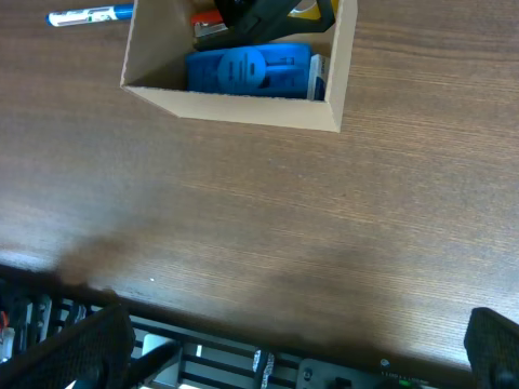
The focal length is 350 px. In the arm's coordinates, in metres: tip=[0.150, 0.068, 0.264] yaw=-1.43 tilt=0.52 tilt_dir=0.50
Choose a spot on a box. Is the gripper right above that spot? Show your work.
Box: pixel (160, 36)
Where the gripper would land: (352, 241)
Gap right in the picture ≈ -0.193 m
Gap up in the picture ≈ 0.210 m
Picture right, in the arm's axes = (cos(yaw), sin(yaw)) = (cos(-1.43), sin(-1.43)) = (0.140, -0.990)
Picture up, in the arm's axes = (-sin(yaw), cos(yaw)) = (0.990, 0.140)
Move = gap right × picture right + gap up × picture up = -0.193 × (0.140, -0.990) + 0.210 × (0.990, 0.140) = (0.181, 0.220) m
Goal = tip + move = (0.150, 0.068) + (0.181, 0.220) = (0.331, 0.288) m
Length of the move = √(0.181² + 0.220²) = 0.285 m
Lined up (within 0.02 m)? 0.285 ≥ 0.02, so no
